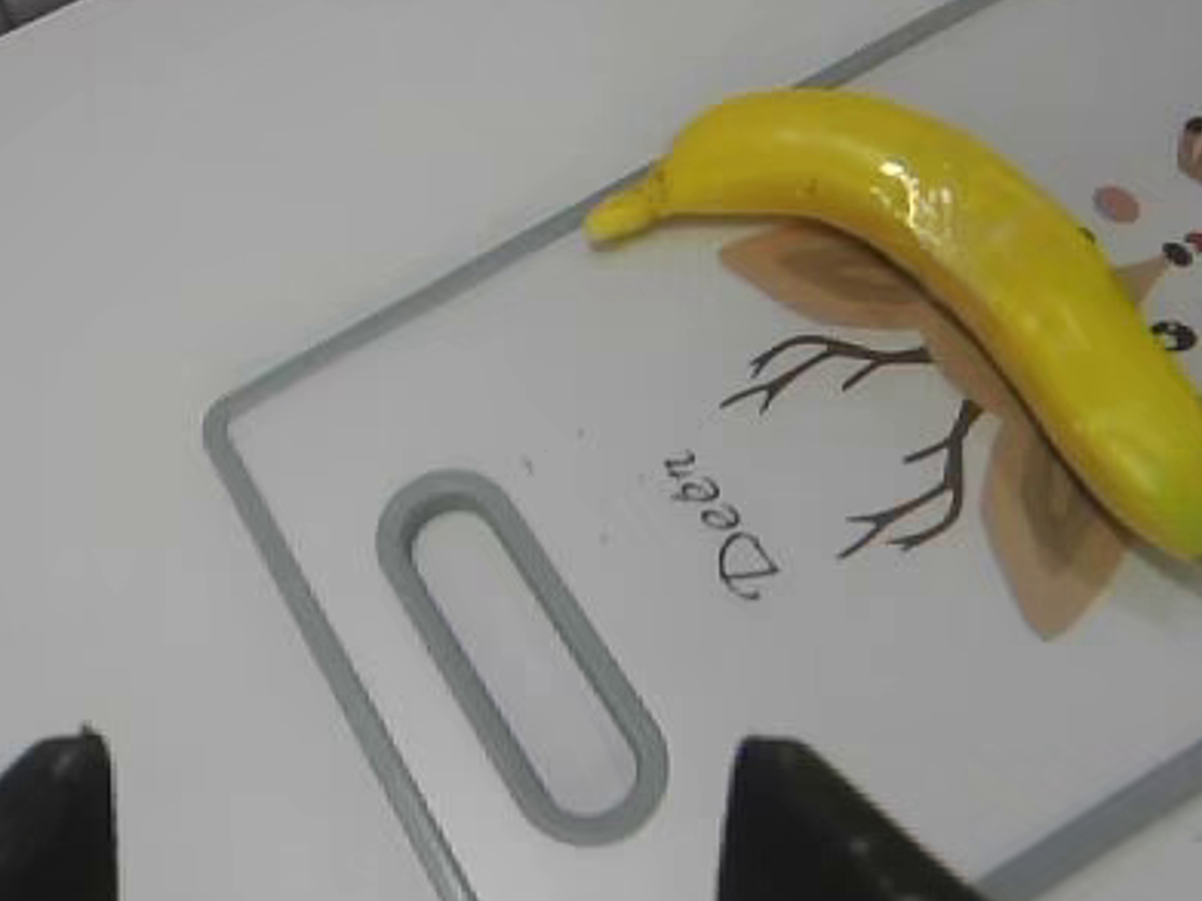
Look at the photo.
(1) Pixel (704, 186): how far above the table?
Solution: 2.5 centimetres
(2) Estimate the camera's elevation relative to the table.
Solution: 37.7 centimetres
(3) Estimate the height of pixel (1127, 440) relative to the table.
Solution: 3.2 centimetres
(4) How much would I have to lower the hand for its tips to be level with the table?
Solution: 25.8 centimetres
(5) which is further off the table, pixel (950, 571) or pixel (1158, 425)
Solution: pixel (1158, 425)
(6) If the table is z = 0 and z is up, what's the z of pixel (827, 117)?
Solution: 3.7 centimetres
